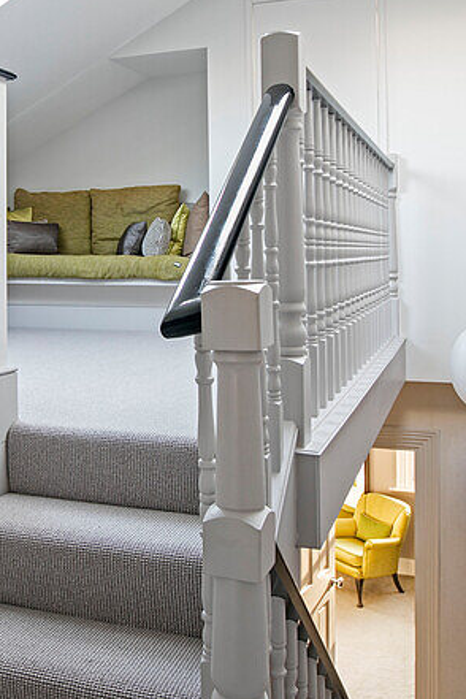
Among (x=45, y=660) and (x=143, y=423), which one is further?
(x=143, y=423)

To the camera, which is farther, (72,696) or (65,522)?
(65,522)

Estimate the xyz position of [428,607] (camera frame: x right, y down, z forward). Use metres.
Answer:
(1.00, 1.33, 4.87)

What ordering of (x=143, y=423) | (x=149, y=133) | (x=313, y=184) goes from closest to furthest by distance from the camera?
(x=313, y=184) → (x=143, y=423) → (x=149, y=133)

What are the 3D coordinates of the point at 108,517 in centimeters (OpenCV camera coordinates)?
(-34, 43, 229)

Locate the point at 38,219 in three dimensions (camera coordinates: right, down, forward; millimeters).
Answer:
(-1283, -865, 5446)

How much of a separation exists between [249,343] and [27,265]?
157 inches

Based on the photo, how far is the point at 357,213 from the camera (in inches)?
124

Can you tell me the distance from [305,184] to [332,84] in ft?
9.26

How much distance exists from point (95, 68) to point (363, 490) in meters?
5.09

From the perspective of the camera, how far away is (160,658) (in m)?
1.93

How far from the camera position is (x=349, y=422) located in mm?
2318

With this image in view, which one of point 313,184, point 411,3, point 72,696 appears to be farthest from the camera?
point 411,3

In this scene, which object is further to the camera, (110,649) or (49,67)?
(49,67)

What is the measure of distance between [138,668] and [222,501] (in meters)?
0.68

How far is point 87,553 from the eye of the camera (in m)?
2.11

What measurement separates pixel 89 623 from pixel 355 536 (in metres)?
6.28

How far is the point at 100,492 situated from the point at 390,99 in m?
2.97

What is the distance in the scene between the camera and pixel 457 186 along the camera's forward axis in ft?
14.6

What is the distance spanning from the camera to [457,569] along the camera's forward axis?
480 cm

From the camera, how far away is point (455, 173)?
175 inches

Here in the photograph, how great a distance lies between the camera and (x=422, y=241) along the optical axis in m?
4.53

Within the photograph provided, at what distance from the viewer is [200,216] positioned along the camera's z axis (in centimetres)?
505
